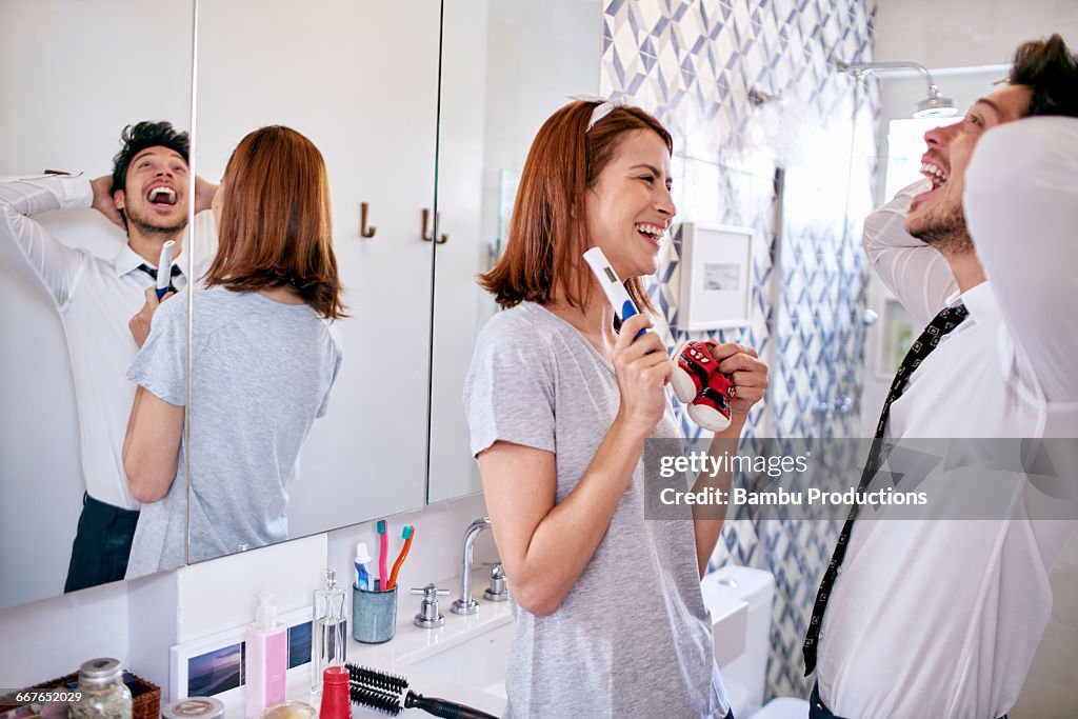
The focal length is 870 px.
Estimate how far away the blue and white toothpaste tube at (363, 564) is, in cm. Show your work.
Opposite edges: (361, 542), (365, 590)
Actual span parallel to the image plane ~ 7.8 cm
Span in the image = sqrt((365 - 361)**2 + (590 - 542)**2) = 48 px
Depth = focal length * actual span / span in the image = 870 * 7.8 / 48 = 141.4 cm
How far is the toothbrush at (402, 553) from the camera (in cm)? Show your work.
Opposite edges: (411, 524), (390, 589)
Actual span parallel to the image plane ~ 11.2 cm
Span in the image = sqrt((411 - 390)**2 + (589 - 524)**2) = 68 px
Depth = focal length * actual span / span in the image = 870 * 11.2 / 68 = 143.3 cm
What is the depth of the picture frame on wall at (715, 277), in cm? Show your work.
Opposite edges: (715, 225), (715, 330)
Actual span parallel to the image plane ~ 25.3 cm
Span in the image = 330 - 225 = 105 px
Depth = focal length * actual span / span in the image = 870 * 25.3 / 105 = 209.6 cm
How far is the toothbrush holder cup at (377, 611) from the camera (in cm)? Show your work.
Opposite edges: (375, 589), (375, 644)
Actual span parallel to the image plane ~ 8.9 cm
Span in the image = 644 - 589 = 55 px
Depth = focal length * actual span / span in the image = 870 * 8.9 / 55 = 140.8 cm
